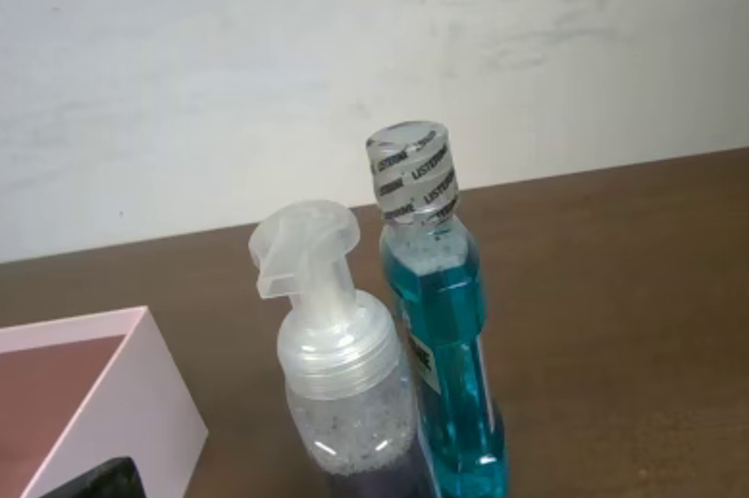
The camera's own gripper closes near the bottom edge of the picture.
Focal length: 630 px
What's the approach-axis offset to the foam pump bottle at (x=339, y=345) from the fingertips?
10 cm
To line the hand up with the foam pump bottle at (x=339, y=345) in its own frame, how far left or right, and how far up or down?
3 cm to the left and 4 cm down
